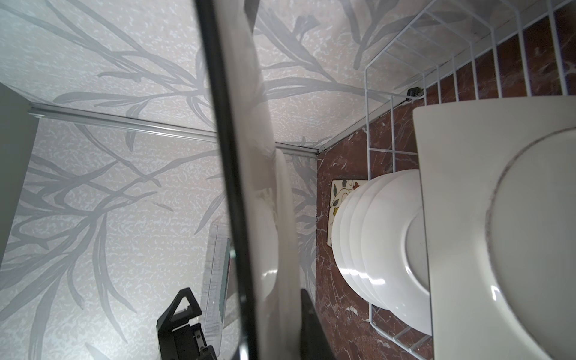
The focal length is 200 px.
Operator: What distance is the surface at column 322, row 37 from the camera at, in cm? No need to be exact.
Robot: around 36 cm
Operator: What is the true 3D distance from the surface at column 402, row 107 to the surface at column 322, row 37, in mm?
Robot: around 236 mm
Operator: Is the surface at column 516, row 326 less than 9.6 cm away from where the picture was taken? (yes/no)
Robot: no
